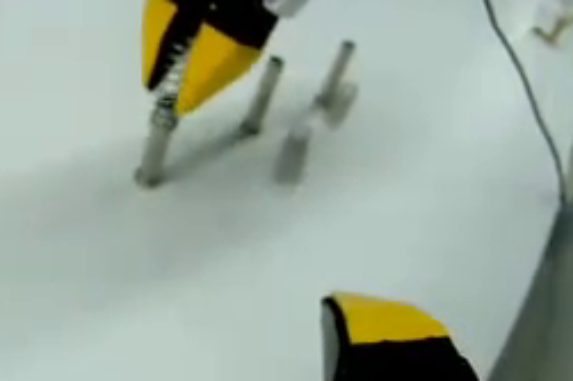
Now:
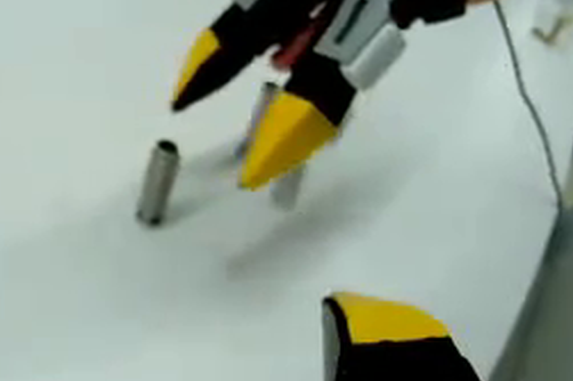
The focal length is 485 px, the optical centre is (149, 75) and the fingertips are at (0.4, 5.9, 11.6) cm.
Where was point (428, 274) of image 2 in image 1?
[425, 267]
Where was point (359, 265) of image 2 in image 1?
[355, 255]
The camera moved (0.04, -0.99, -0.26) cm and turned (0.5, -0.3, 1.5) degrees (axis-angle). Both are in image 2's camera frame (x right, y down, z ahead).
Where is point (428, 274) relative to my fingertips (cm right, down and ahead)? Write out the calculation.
In image 1: (425, 267)
Lens distortion: too large to triangulate
Depth: about 25.8 cm
Right of the camera: about 18.1 cm
Down from the camera: about 13.0 cm
Offset = (right, down, depth) - fingertips = (18.1, 13.0, 25.8) - (0.4, 5.9, 11.6) = (17.7, 7.1, 14.2) cm
Is that point where the fingertips would close? no
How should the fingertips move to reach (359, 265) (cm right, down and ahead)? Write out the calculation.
In image 1: (355, 255)
Lens distortion: too large to triangulate
Depth: about 26.1 cm
Right of the camera: about 12.9 cm
Down from the camera: about 11.7 cm
Offset = (right, down, depth) - fingertips = (12.9, 11.7, 26.1) - (0.4, 5.9, 11.6) = (12.5, 5.8, 14.5) cm
Is that point where the fingertips would close? no
